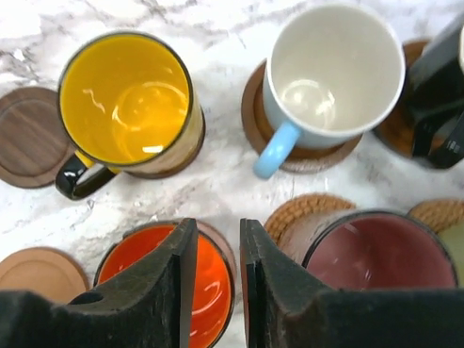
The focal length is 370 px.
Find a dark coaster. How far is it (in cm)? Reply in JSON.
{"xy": [24, 142], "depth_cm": 32.1}
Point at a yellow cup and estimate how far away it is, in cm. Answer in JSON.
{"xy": [132, 116], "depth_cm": 31.6}
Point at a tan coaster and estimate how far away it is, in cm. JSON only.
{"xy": [307, 204], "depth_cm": 32.0}
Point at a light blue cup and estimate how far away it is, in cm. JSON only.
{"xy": [334, 70], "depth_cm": 28.7}
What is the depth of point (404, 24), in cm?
33.8
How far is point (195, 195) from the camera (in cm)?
32.4
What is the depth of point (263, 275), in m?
0.088
